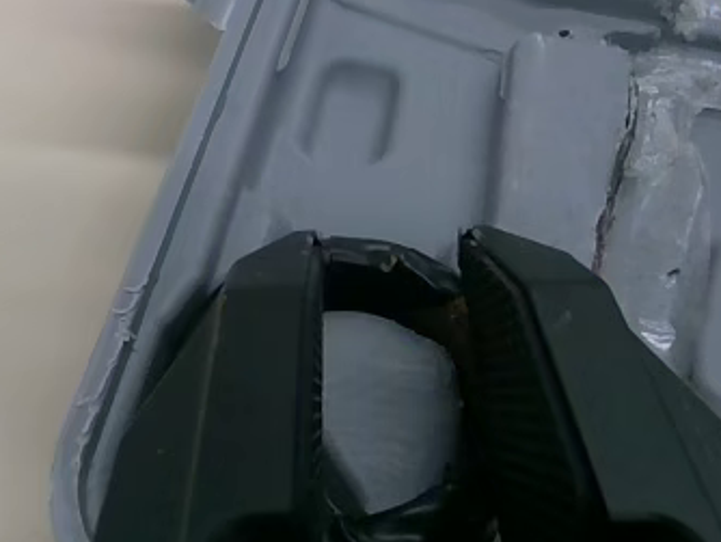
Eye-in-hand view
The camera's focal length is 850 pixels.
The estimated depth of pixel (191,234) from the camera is 10.5 cm.
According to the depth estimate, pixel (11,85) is 14.1 cm from the camera.
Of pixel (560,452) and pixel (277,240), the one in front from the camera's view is pixel (560,452).
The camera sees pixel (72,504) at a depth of 8.5 cm.
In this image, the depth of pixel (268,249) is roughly 9.7 cm.
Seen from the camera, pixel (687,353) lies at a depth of 11.2 cm.
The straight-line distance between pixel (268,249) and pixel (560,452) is 4.3 cm.
